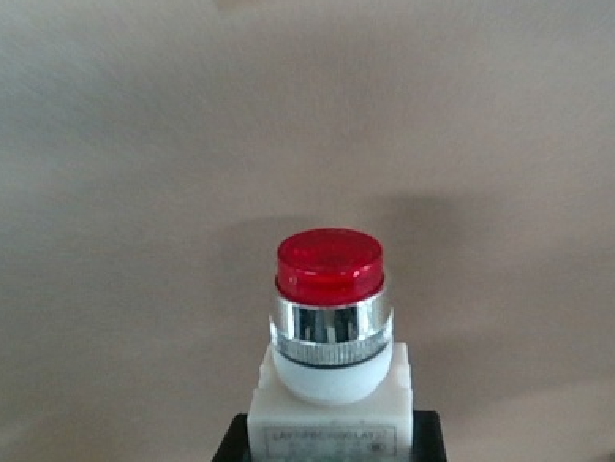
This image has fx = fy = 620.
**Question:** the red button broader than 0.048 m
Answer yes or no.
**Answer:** No.

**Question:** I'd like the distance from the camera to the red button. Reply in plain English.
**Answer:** Looks like 0.128 m.

